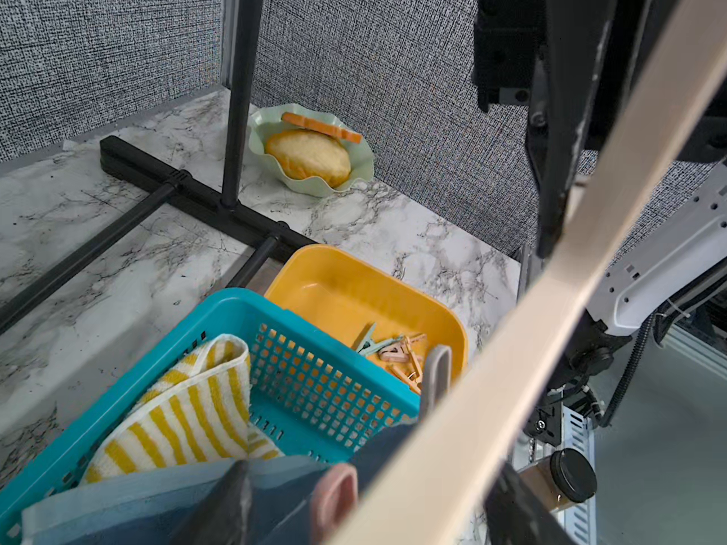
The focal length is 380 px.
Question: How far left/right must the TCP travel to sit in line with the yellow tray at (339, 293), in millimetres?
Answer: Left by 34 mm

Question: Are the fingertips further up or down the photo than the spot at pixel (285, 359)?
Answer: Down

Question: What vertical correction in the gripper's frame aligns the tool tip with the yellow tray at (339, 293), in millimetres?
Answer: Down by 181 mm

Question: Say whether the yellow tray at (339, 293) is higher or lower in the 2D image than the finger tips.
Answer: Higher

